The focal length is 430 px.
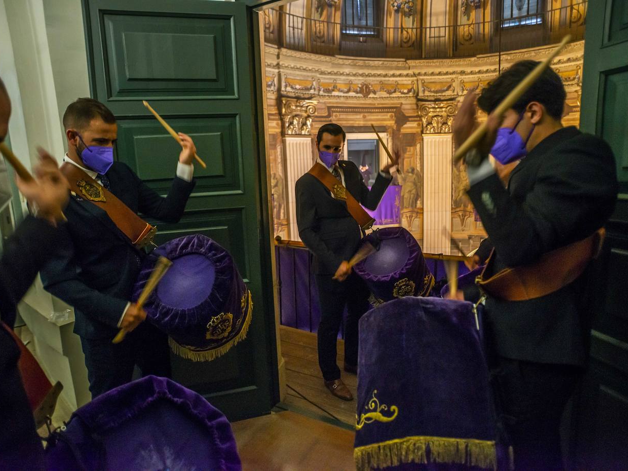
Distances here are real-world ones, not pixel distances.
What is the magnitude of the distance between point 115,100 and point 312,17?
9.55 metres

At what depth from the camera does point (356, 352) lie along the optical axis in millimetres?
3260

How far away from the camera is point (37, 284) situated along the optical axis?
2880 mm

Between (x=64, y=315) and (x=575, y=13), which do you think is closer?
(x=64, y=315)

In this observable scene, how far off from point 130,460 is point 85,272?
0.91 m

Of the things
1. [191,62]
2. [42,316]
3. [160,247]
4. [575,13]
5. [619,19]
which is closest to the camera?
[619,19]

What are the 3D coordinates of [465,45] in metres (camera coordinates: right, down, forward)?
(4.06, -5.07, 11.53)

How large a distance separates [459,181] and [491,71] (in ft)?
9.70

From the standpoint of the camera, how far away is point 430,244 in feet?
41.4

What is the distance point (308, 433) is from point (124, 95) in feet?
6.94

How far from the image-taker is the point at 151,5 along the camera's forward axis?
219 centimetres

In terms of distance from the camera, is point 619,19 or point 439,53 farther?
point 439,53

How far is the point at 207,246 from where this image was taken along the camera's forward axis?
1.84 meters

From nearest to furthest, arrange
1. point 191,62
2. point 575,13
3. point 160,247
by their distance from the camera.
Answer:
point 160,247
point 191,62
point 575,13

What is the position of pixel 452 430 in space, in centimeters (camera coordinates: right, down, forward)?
(39, 55, 121)

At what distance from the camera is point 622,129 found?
1.49m

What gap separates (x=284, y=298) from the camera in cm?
469

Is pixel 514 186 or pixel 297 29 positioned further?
pixel 297 29

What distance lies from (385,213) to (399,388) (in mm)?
11014

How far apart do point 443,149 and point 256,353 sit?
1057 cm

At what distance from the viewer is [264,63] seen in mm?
2610

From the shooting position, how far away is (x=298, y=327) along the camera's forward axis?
15.1ft

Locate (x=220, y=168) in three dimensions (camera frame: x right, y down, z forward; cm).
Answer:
(-52, -37, 241)
